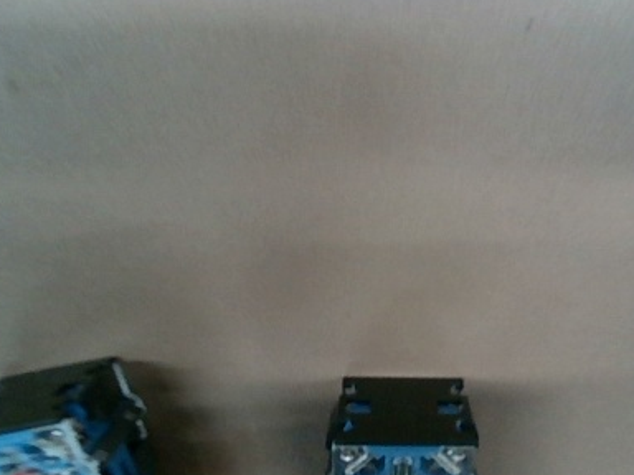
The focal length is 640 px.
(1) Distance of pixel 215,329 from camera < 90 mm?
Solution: No.
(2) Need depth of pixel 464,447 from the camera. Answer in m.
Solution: 0.140
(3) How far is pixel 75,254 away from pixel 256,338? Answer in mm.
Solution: 47
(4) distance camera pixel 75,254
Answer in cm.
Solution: 16.0
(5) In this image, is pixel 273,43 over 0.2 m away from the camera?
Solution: No.
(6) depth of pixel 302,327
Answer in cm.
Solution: 16.2
